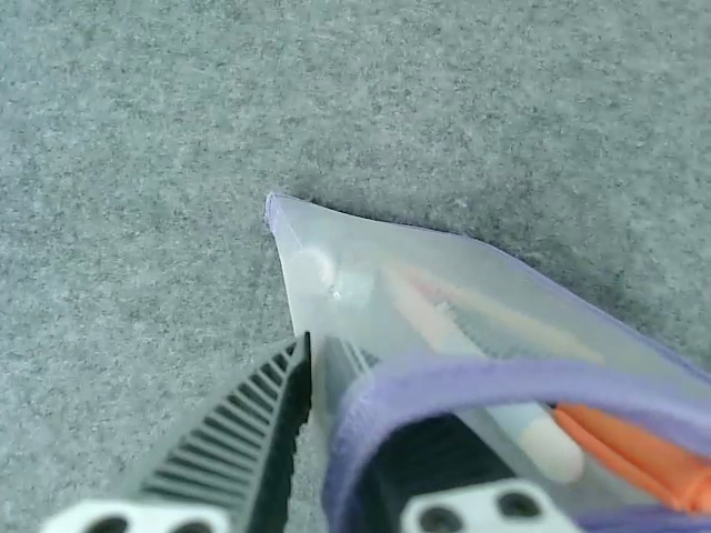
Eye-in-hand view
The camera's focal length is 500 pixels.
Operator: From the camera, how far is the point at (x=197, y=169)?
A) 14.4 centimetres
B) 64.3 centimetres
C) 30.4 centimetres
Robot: C) 30.4 centimetres
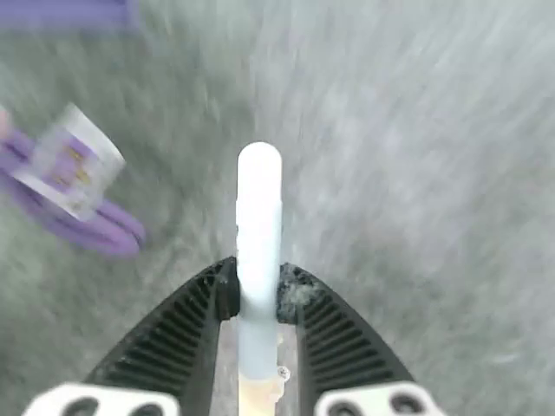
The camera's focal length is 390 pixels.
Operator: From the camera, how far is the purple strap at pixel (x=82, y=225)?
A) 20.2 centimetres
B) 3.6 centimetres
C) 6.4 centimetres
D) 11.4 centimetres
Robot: A) 20.2 centimetres
